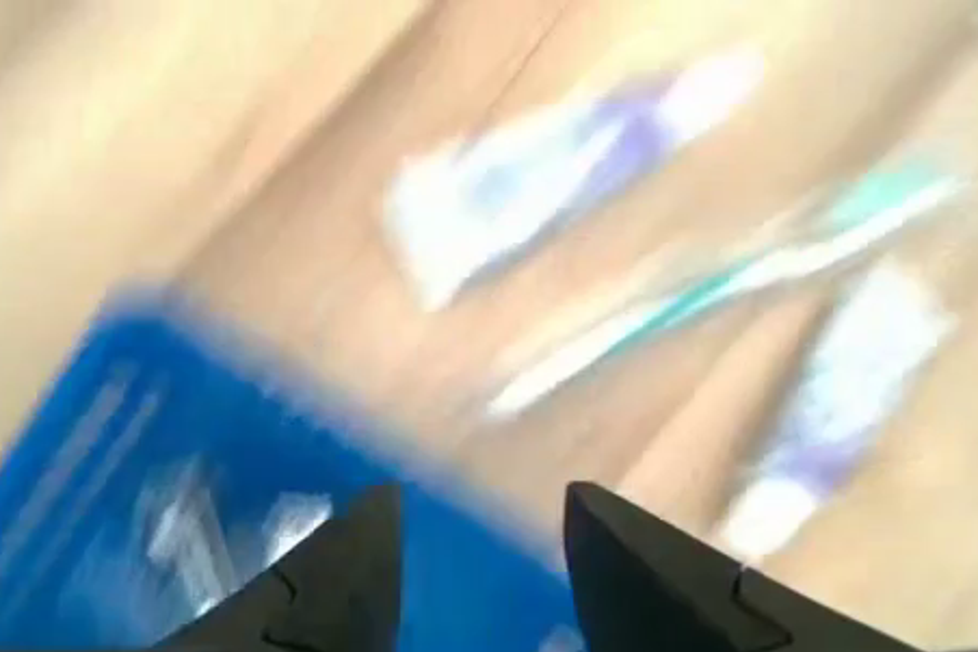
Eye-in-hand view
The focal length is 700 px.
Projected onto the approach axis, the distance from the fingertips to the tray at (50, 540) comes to 65 millimetres.
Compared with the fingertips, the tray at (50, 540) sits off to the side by 110 millimetres left.
